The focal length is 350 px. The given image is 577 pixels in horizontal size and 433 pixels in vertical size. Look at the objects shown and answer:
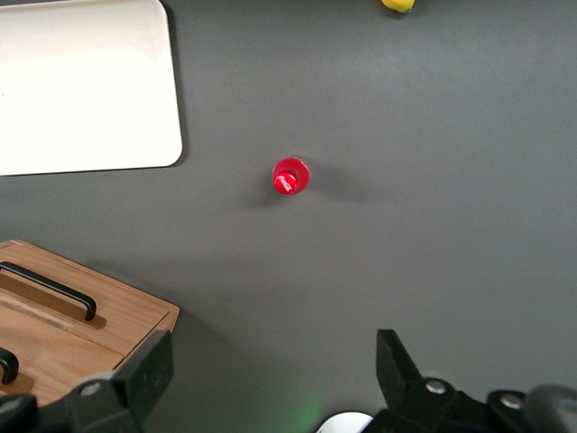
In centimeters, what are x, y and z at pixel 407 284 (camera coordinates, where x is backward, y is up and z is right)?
(-62.6, -12.3, 20.6)

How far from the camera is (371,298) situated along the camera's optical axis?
0.636 m

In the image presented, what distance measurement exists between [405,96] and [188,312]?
549mm

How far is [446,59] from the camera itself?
541mm

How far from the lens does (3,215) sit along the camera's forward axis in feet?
2.126

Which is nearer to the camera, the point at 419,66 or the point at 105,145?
the point at 419,66

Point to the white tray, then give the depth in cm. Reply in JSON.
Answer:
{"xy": [81, 81], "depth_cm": 58.1}

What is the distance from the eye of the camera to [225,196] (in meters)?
0.612

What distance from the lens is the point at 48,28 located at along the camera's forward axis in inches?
22.28

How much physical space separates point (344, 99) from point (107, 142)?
0.413 m

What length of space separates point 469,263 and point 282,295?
338mm

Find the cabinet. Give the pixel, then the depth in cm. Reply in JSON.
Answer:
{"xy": [136, 317], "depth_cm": 58.6}

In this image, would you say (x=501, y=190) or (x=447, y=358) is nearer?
(x=501, y=190)

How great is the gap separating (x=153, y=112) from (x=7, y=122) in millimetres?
267

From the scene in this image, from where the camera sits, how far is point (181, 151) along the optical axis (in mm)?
598

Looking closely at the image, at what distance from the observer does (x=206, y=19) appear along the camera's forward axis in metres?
0.550

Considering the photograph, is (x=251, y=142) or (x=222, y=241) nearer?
(x=251, y=142)

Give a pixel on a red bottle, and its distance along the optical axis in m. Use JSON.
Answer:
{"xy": [290, 176], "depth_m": 0.413}

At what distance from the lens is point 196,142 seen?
594 millimetres

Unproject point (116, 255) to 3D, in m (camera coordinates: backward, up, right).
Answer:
(-0.652, -0.074, -0.332)
